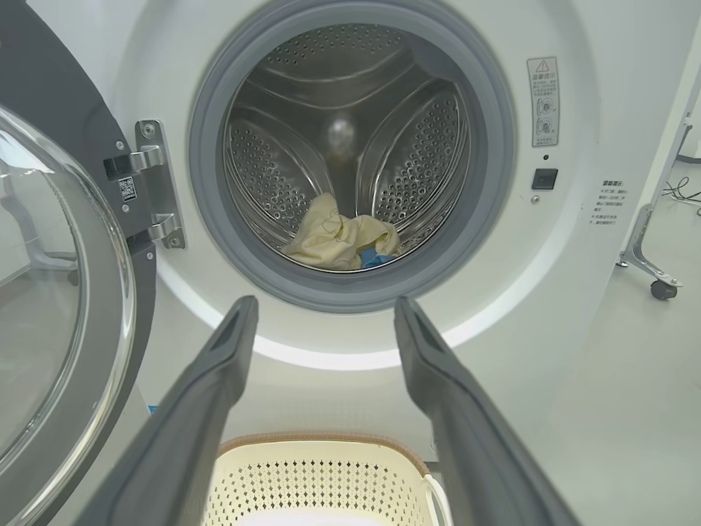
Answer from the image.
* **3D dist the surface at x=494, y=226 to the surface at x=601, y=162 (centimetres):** 11
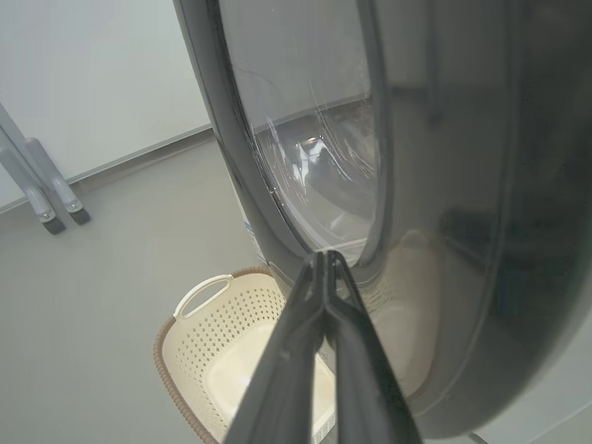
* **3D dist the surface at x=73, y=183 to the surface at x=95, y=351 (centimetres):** 71
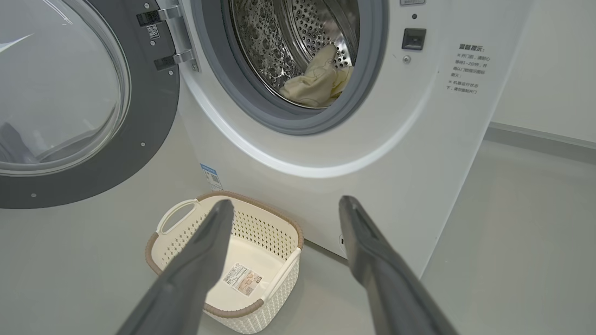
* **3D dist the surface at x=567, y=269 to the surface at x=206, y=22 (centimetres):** 85
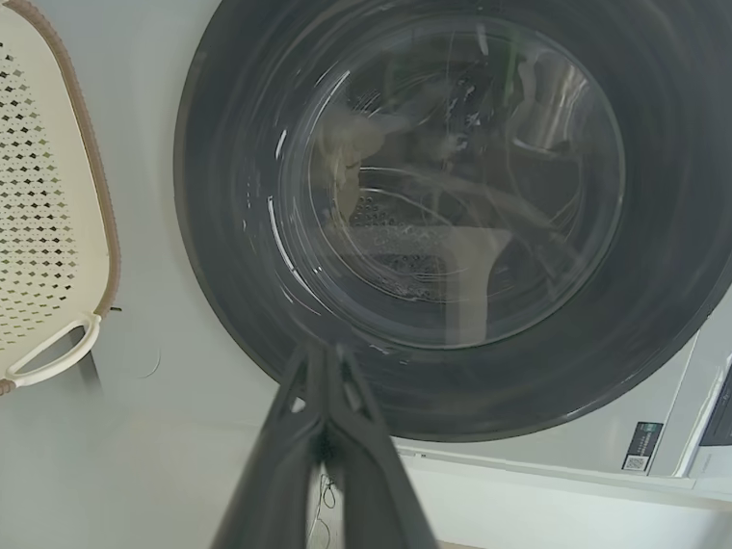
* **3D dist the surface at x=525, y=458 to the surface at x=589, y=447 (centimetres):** 6
